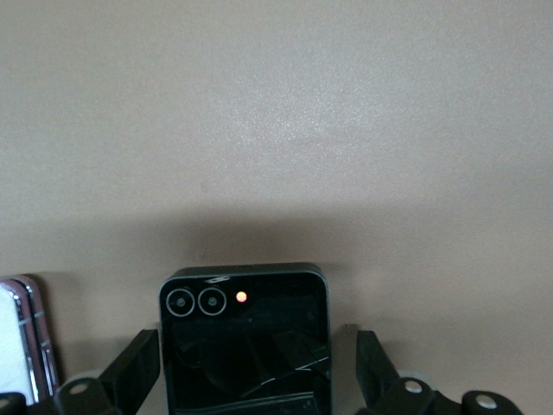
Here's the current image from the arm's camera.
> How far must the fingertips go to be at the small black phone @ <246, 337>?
3.0 cm
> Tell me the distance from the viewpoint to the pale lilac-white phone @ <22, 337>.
13.7 cm
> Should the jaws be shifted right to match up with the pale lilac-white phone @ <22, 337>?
no
